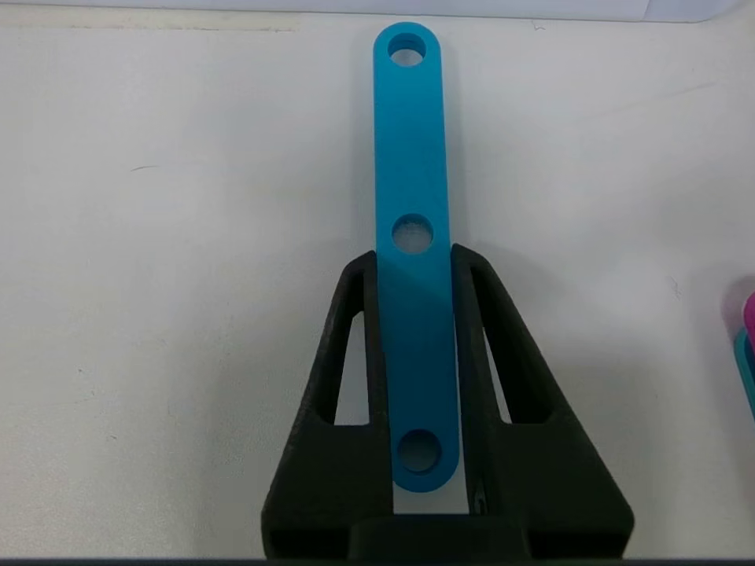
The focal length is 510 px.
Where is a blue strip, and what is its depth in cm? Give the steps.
Location: (412, 156)
Opposite edges: (377, 259), (450, 255)
Size in the image = √((450 − 377)² + (259 − 255)²) = 73 px
True size ≈ 1.8 cm
Depth = focal length × true size / size in the image = 510 × 1.8 / 73 = 12.6 cm
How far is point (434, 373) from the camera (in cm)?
11.9
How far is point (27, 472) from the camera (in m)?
0.12
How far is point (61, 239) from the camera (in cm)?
13.6
